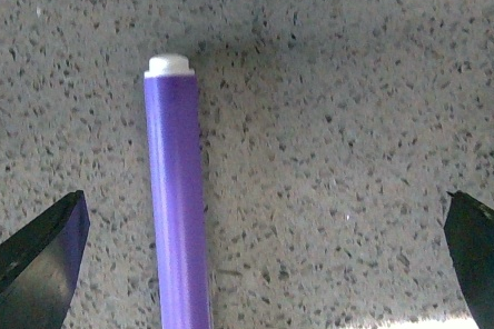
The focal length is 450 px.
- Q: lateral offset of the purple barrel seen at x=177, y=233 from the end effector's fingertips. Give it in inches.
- left by 0.9 inches
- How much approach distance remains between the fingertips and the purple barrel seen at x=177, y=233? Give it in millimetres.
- 20 millimetres
